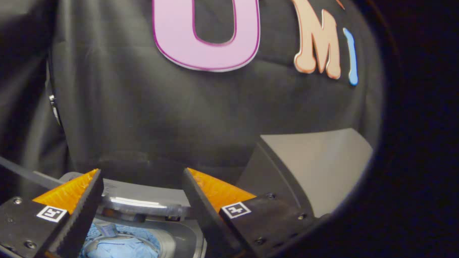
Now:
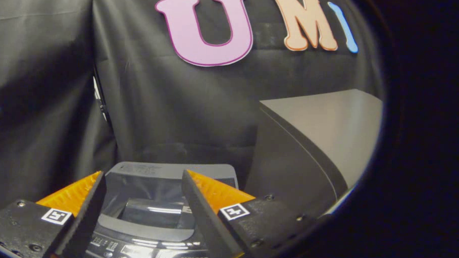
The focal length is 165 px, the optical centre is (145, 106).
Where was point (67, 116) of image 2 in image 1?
[11, 111]
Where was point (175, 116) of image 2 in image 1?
[141, 124]
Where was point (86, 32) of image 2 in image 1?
[47, 6]
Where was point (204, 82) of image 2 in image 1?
[184, 87]
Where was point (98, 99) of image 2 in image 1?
[48, 91]
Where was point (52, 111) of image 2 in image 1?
out of view
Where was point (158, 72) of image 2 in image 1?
[127, 66]
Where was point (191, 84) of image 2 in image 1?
[167, 87]
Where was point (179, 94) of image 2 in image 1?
[149, 99]
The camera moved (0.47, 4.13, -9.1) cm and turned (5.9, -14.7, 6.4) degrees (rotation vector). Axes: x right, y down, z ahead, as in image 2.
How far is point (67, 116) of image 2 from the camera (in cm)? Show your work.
In image 1: (11, 111)
Lens distortion: too large to triangulate
Estimated depth ≈ 45.0 cm
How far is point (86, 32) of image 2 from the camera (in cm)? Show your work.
In image 1: (47, 6)
Lens distortion: too large to triangulate
Estimated depth ≈ 45.4 cm
